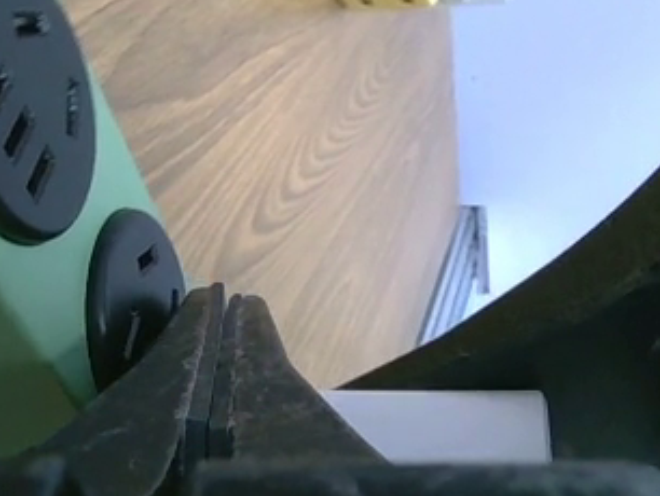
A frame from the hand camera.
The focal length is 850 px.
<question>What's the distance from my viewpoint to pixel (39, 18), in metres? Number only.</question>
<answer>0.112</answer>
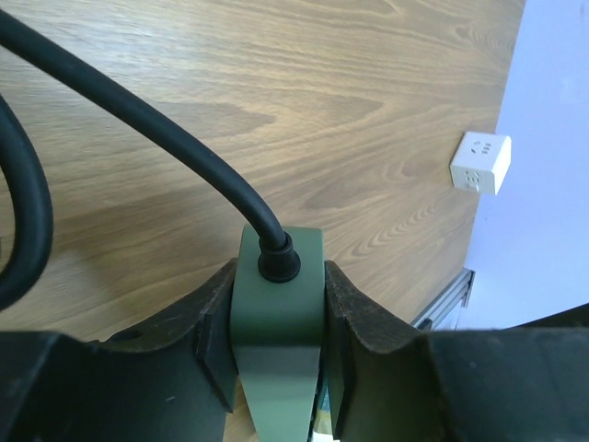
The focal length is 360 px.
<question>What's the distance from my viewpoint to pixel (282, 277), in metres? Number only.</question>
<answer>0.112</answer>
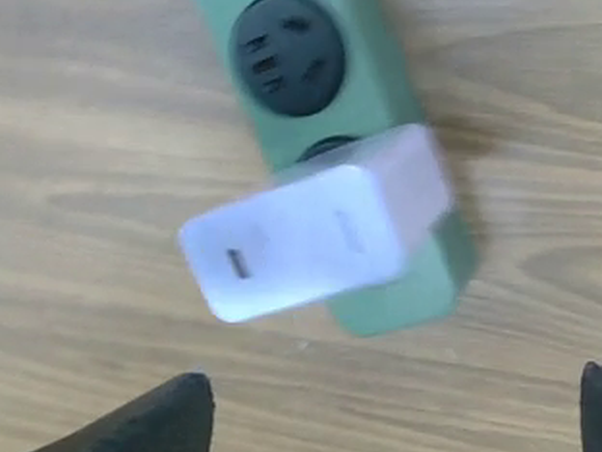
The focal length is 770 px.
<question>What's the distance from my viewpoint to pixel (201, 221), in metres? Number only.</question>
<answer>0.193</answer>
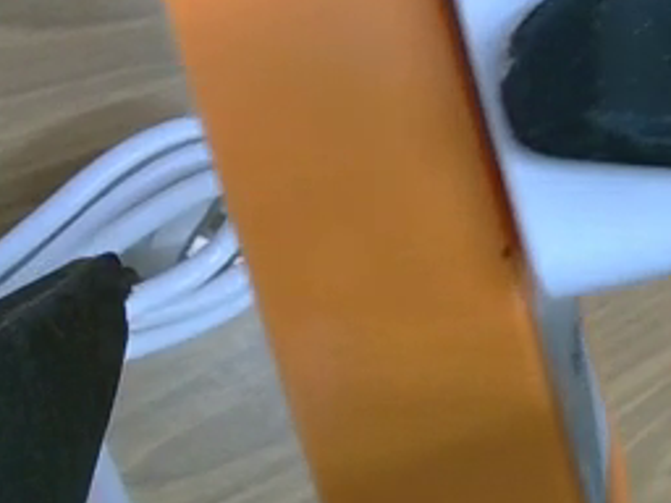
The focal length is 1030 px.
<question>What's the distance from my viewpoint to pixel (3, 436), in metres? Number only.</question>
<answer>0.116</answer>
